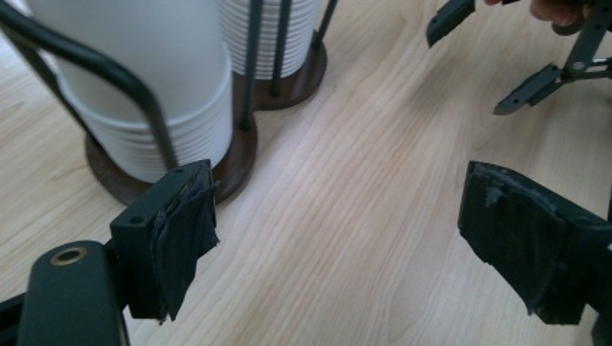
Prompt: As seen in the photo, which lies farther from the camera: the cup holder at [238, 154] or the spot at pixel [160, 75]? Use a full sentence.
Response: Of the cup holder at [238, 154] and the spot at pixel [160, 75], the one farther from the camera is the cup holder at [238, 154].

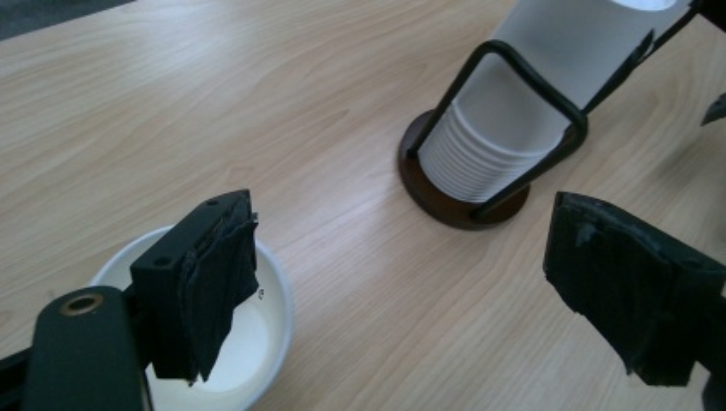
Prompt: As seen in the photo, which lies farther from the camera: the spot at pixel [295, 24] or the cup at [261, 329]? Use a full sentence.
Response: Of the spot at pixel [295, 24] and the cup at [261, 329], the one farther from the camera is the spot at pixel [295, 24].

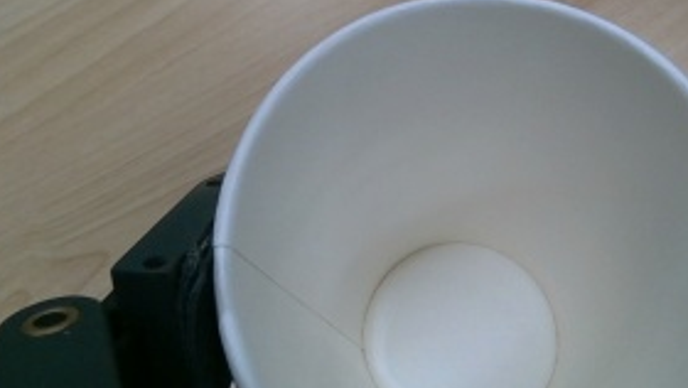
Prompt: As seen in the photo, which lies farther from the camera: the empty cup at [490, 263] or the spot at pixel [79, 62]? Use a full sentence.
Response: Of the empty cup at [490, 263] and the spot at pixel [79, 62], the one farther from the camera is the spot at pixel [79, 62].

